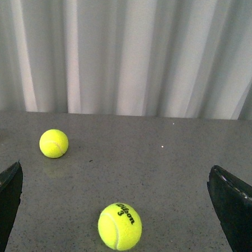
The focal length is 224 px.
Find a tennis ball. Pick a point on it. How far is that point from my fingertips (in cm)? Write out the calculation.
Where the fingertips would meet: at (111, 170), depth ≈ 10.0 cm
Tennis ball: at (120, 227), depth ≈ 31.5 cm
Ahead = object depth - fingertip depth = 31.5 - 10.0 = 21.5 cm
Right of the fingertips ≈ 2.9 cm
Down from the fingertips ≈ 12.9 cm
Total distance = sqrt(ahead^2 + right^2 + down^2) = sqrt(21.5^2 + 2.9^2 + 12.9^2) = 25.2 cm
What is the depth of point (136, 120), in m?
0.699
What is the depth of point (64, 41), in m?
0.619
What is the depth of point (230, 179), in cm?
8.7
